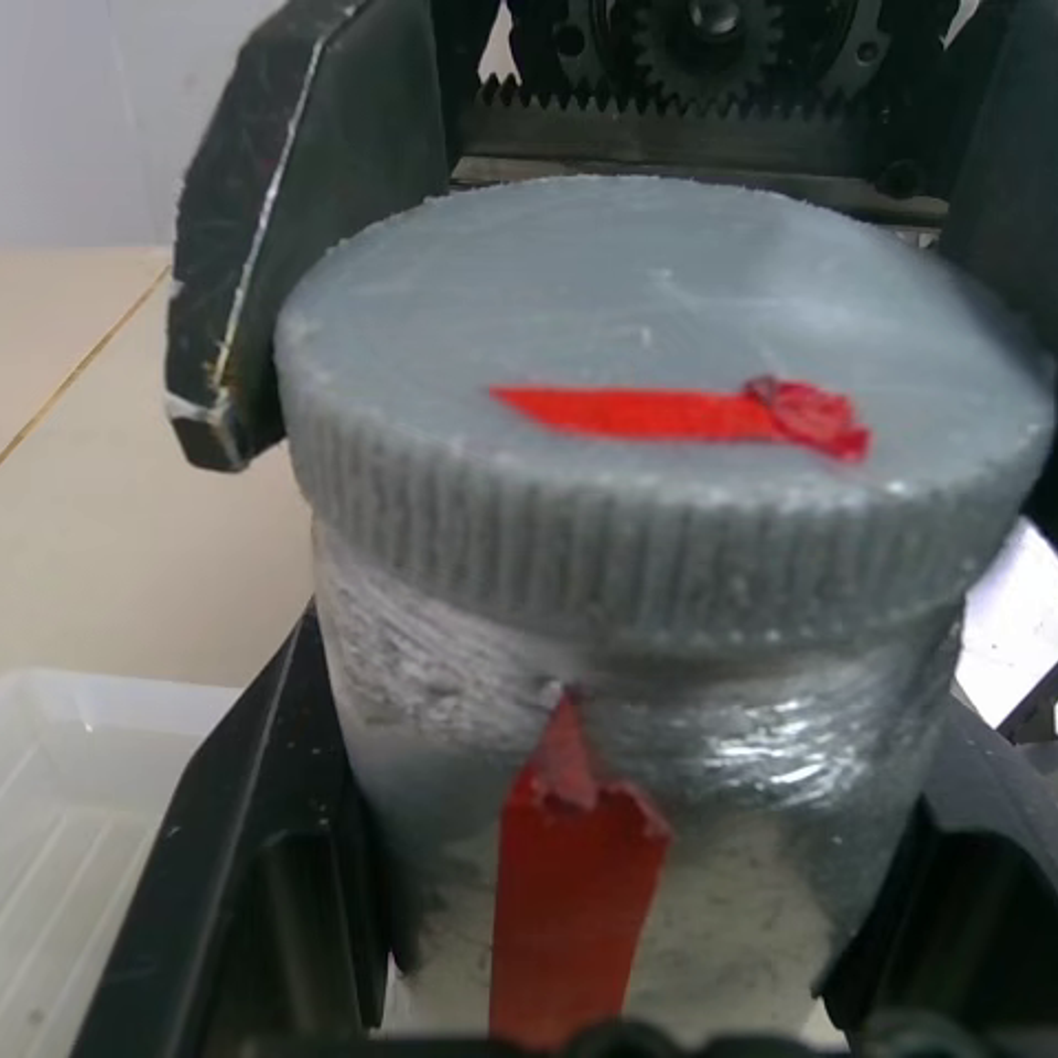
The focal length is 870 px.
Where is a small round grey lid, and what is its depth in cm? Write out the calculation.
Pixel: (585, 281)
Endpoints: (281, 374), (1046, 451)
Apparent span = √((1046 - 281)² + (451 - 374)²) = 769 px
Real span ≈ 4.8 cm
Depth = focal length · real span / apparent span = 870 · 4.8 / 769 = 5.4 cm
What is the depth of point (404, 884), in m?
0.064
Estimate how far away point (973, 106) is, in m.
0.083
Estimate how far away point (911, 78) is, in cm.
9.0
